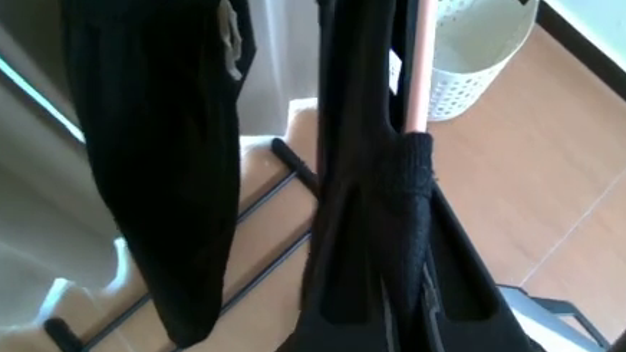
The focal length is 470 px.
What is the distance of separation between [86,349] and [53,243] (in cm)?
42.9

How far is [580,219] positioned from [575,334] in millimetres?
480

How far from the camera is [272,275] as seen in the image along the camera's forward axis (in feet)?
4.346

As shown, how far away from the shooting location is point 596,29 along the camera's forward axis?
4.819 ft

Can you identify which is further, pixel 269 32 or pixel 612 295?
pixel 612 295

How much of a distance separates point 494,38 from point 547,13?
0.331m

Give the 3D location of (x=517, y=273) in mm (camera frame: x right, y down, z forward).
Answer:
(595, 283, 1290)

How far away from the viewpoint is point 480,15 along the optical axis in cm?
143.2

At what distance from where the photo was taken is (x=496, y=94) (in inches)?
60.39

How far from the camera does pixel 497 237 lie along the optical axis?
1.336 meters

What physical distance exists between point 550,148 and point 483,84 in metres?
0.379

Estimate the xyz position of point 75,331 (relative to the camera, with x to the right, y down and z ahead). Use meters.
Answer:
(-0.635, 0.419, 1.287)

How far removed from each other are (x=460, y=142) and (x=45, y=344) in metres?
1.317

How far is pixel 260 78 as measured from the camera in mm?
1097

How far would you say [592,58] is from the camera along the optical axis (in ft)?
5.002

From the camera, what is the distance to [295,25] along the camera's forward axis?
103.0cm

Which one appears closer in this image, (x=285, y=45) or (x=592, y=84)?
(x=285, y=45)

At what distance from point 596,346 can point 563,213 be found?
0.480 meters

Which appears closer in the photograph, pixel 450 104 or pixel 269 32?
pixel 269 32

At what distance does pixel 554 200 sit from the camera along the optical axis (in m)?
1.381

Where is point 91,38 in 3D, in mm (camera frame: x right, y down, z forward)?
(-136, -85, 305)
